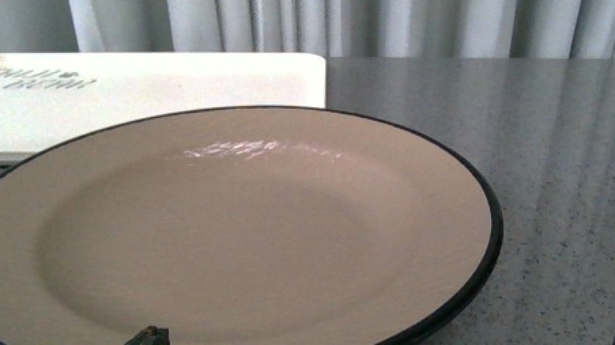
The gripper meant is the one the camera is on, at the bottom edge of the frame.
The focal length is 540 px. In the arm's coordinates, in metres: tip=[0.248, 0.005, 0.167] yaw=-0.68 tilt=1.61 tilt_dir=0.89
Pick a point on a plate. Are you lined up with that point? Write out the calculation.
Plate: at (226, 230)
Going straight down, the gripper lands: below the picture
Offset right in the picture ≈ -0.066 m
Offset up in the picture ≈ 0.164 m
Picture right, in the arm's axes = (cos(yaw), sin(yaw)) = (cos(-0.68), sin(-0.68)) = (0.778, -0.629)
Picture up, in the arm's axes = (-sin(yaw), cos(yaw)) = (0.629, 0.778)
Move = offset right × picture right + offset up × picture up = -0.066 × (0.778, -0.629) + 0.164 × (0.629, 0.778) = (0.052, 0.169) m
Target = tip + move = (0.248, 0.005) + (0.052, 0.169) = (0.300, 0.174) m
Distance to move = √(0.052² + 0.169²) = 0.177 m
Lined up (within 0.02 m)? 0.177 ≥ 0.02, so no
